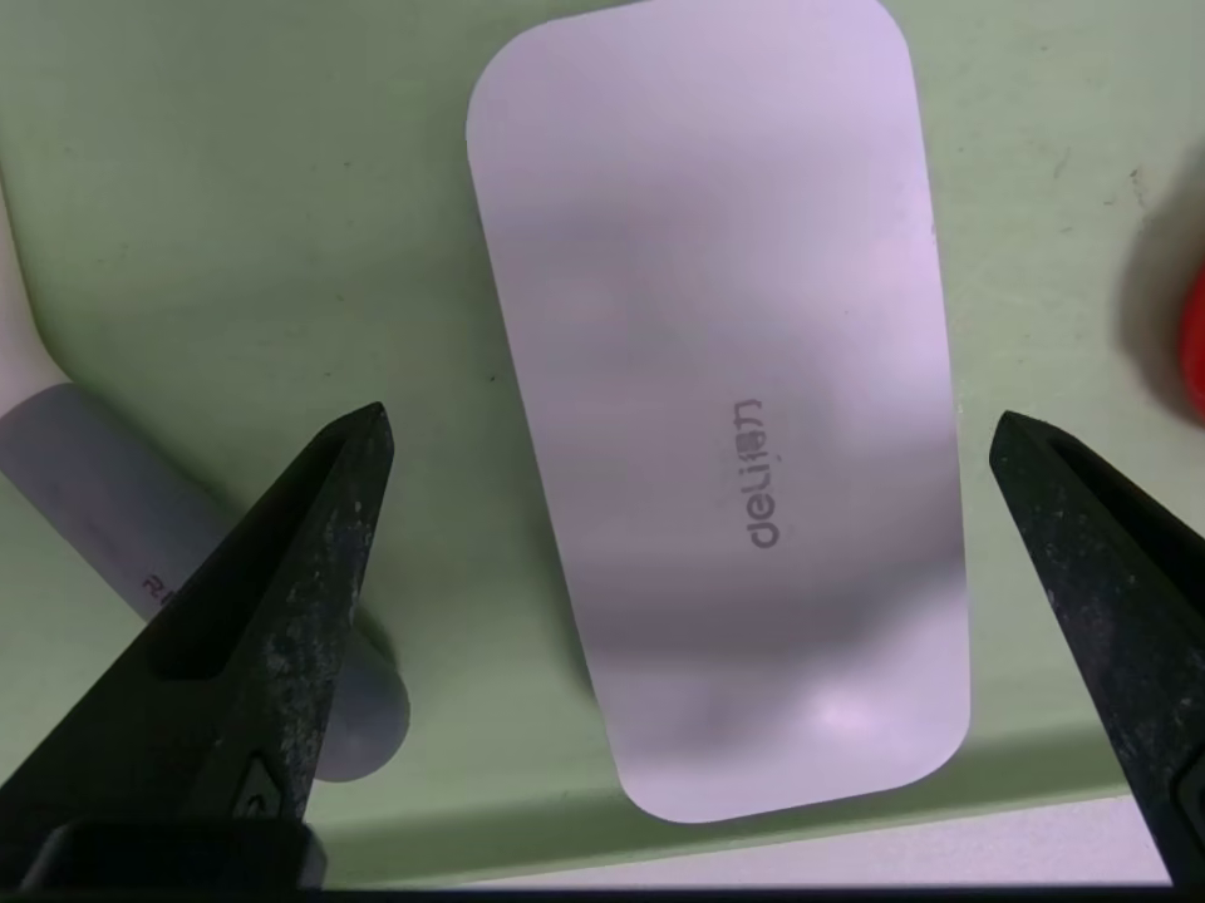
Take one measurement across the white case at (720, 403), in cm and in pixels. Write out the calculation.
Actual size ≈ 6.0 cm
Edges: (531, 438), (949, 362)
Apparent size = sqrt((949 - 531)^2 + (438 - 362)^2) = 425 px
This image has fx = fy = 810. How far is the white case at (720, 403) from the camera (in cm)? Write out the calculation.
Distance from the camera = focal length * actual size / apparent size = 810 * 6.0 / 425 = 11.4 cm
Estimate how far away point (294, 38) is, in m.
0.13
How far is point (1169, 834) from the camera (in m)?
0.08
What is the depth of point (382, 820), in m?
0.17
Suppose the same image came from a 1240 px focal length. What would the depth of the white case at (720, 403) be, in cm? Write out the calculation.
Distance from the camera = focal length * actual size / apparent size = 1240 * 6.0 / 425 = 17.5 cm
